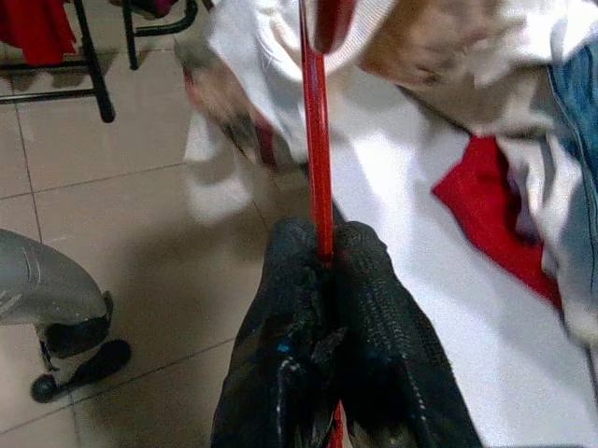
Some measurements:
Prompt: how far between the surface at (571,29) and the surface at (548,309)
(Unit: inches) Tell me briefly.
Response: Between the surface at (571,29) and the surface at (548,309), the distance is 7.6 in.

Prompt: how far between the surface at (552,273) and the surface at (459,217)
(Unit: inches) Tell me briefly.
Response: Between the surface at (552,273) and the surface at (459,217), the distance is 2.9 in.

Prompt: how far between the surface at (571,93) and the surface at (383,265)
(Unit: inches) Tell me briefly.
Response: Between the surface at (571,93) and the surface at (383,265), the distance is 10.6 in.

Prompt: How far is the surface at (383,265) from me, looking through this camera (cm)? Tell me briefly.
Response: From the lens, the surface at (383,265) is about 7.2 cm away.

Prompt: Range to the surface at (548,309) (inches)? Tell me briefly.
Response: From where the picture was taken, the surface at (548,309) is about 10.7 in away.

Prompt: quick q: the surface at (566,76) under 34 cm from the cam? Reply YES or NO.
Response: YES.

